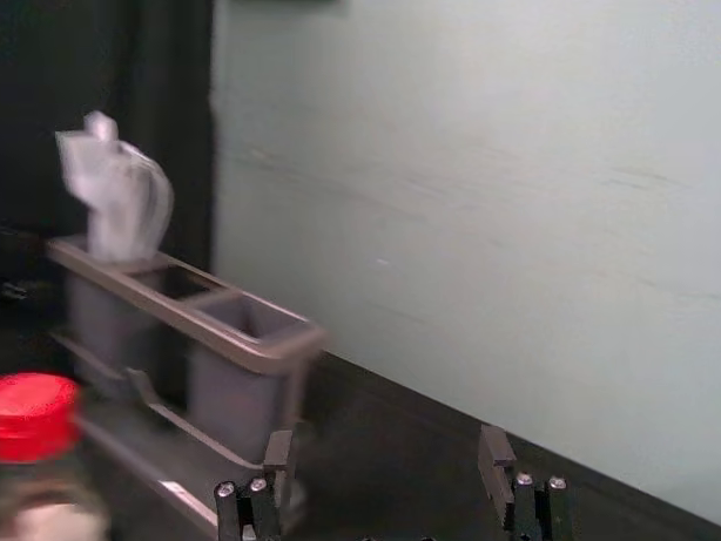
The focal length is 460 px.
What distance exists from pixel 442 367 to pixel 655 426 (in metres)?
0.345

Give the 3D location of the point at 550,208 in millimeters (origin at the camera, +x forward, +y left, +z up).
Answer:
(711, -291, 96)

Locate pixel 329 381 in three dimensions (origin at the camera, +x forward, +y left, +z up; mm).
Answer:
(553, 37, -134)

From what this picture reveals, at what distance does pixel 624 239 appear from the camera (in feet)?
2.204

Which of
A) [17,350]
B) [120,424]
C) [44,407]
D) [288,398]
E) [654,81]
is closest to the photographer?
[44,407]

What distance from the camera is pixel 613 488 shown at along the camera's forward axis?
1.454ft

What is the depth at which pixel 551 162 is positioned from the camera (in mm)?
696

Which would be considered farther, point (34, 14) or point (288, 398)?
point (34, 14)

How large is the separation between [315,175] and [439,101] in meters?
0.277

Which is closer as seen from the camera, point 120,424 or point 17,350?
point 120,424

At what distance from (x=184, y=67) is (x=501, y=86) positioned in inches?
23.88

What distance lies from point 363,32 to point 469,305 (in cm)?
50.4

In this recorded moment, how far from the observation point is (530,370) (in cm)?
78.4

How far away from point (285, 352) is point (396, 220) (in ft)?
1.964

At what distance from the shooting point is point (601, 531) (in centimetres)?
39.8

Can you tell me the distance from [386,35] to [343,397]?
59.2 centimetres

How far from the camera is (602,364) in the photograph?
28.49 inches

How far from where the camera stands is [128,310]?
0.362 meters

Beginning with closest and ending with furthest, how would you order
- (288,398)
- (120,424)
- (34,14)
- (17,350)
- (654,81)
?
(288,398)
(120,424)
(17,350)
(654,81)
(34,14)

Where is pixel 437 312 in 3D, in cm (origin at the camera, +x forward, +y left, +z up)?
(84.2, -13.9, -7.7)

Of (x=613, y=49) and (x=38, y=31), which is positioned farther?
(x=38, y=31)

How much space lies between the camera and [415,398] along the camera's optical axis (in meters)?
0.536

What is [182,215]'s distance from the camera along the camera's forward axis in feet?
3.285
